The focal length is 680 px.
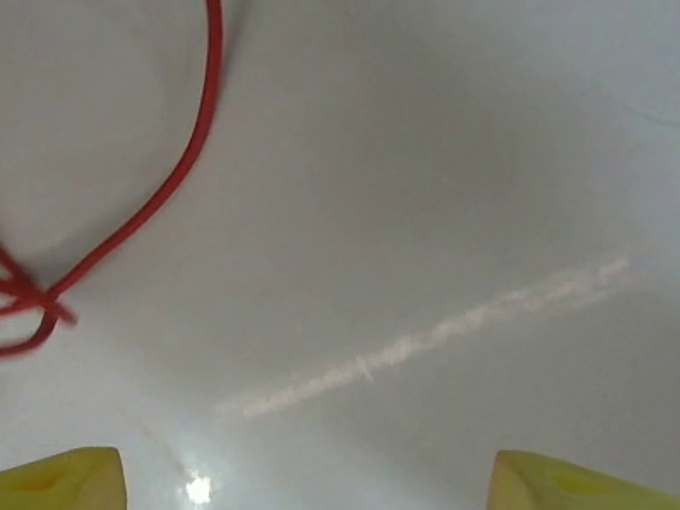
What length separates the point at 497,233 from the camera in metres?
0.150

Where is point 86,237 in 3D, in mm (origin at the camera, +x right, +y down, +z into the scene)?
(-66, -5, 170)

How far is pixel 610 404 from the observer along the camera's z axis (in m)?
0.160

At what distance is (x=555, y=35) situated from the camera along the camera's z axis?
5.26 inches

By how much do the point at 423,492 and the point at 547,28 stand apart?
11.7 cm

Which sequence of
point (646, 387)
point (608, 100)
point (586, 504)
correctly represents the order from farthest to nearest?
point (646, 387) > point (608, 100) > point (586, 504)

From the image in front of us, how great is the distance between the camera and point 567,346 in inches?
6.18

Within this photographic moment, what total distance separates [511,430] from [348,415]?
0.132 ft

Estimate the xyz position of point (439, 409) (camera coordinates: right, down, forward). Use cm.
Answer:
(2.4, 3.8, 16.9)

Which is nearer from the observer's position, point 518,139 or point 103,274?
point 518,139

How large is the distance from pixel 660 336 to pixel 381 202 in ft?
0.223

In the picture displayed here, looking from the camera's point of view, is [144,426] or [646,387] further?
[144,426]

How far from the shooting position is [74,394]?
19.0 centimetres

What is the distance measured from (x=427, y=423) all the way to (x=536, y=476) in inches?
3.49

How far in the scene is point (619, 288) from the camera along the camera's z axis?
150 millimetres

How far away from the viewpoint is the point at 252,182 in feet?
0.513

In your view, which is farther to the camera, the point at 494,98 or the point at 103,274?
the point at 103,274

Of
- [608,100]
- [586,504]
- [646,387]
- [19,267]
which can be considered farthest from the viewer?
[19,267]

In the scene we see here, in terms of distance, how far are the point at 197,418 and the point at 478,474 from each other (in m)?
0.076

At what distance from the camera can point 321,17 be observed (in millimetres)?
140

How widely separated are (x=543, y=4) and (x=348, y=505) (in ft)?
0.440

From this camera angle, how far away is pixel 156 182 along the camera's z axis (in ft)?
0.528

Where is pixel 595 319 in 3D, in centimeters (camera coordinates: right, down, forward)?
(5.7, 1.4, 15.3)
